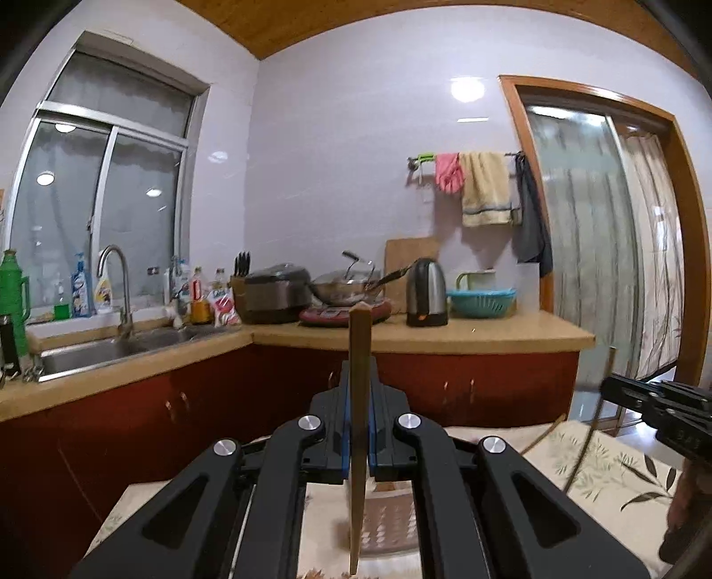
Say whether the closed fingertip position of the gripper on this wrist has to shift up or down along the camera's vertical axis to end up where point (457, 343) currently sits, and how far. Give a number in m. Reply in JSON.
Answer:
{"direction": "down", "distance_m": 0.082}

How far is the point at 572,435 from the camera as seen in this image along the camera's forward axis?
0.421 m

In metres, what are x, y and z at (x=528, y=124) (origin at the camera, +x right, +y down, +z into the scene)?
(0.868, -0.893, 0.971)

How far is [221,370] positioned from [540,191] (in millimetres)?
1516

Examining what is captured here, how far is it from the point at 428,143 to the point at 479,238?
55.7cm

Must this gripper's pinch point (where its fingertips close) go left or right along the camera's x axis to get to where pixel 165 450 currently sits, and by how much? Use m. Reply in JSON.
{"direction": "left", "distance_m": 0.540}

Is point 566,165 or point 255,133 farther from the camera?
point 255,133

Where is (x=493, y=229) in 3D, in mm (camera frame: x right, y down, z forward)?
(635, -329, 1137)

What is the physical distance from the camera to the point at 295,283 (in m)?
1.131

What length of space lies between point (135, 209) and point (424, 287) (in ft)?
5.009

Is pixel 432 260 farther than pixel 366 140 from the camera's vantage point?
No

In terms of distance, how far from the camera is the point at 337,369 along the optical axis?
84.7 centimetres

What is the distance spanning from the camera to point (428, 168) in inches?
46.48

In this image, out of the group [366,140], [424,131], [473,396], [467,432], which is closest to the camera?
[467,432]

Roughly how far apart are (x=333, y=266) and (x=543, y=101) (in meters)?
1.629

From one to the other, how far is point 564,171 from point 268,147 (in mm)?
1895

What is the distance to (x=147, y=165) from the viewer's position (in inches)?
43.13

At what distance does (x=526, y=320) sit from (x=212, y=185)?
1.763m

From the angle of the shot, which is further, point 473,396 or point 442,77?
point 442,77

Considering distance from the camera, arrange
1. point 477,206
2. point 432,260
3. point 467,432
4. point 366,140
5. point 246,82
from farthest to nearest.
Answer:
point 246,82 > point 366,140 > point 477,206 > point 432,260 > point 467,432

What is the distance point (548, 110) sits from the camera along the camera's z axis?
103.0cm

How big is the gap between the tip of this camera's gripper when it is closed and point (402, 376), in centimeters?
67.3

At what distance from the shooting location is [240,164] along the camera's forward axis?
1.579 metres

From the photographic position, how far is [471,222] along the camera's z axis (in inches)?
43.94

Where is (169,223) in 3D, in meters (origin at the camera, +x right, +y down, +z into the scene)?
(-1.111, -0.450, 1.279)

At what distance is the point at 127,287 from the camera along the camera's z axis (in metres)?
0.815

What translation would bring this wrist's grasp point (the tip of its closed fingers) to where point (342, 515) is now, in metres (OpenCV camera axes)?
(-0.024, 0.309, 0.204)
